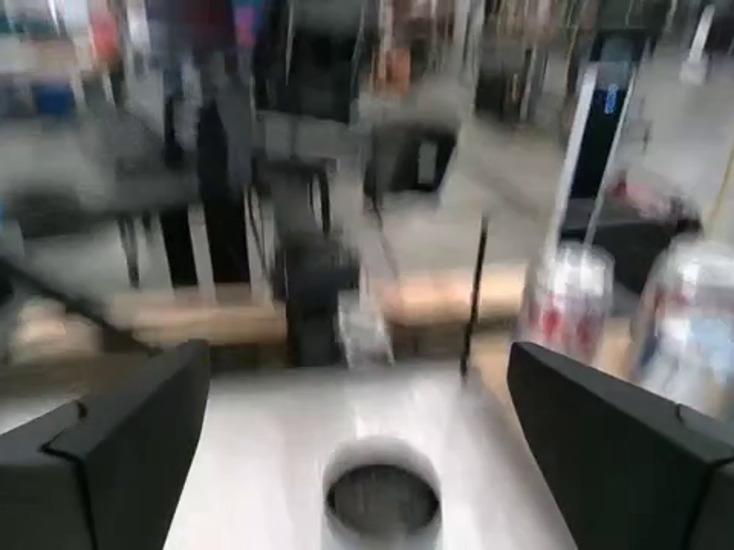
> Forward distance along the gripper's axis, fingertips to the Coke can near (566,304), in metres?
It's 0.244m.
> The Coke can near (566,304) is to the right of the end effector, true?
Yes.
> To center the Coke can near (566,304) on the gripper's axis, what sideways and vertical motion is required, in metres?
Shift 0.174m right and 0.094m down.
